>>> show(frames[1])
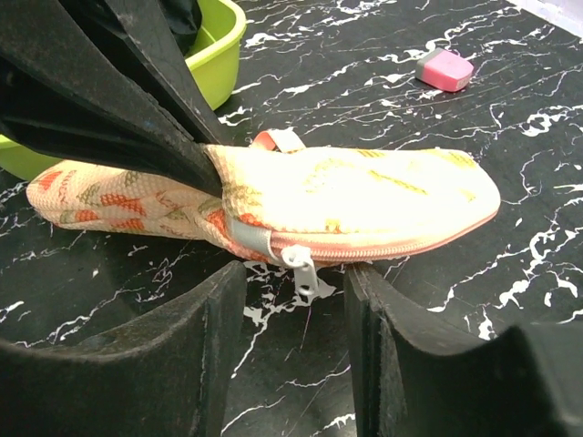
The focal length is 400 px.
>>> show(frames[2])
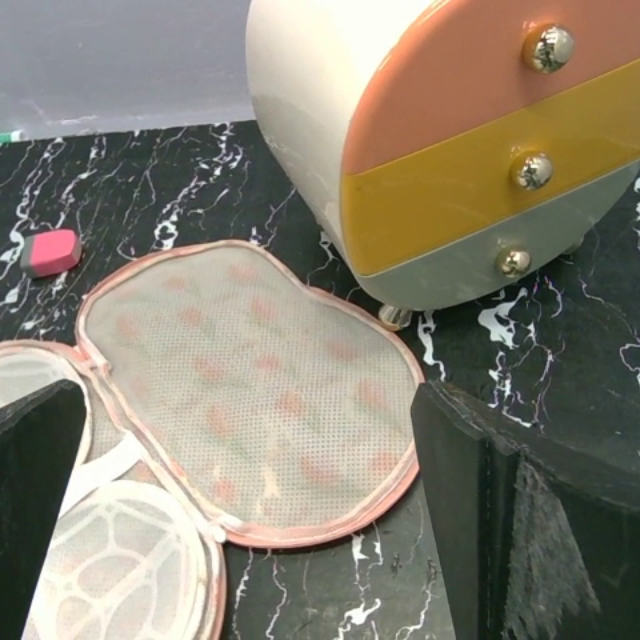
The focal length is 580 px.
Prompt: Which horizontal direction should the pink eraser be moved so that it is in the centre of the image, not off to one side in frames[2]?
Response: Right.

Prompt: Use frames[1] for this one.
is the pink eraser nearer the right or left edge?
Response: Right.

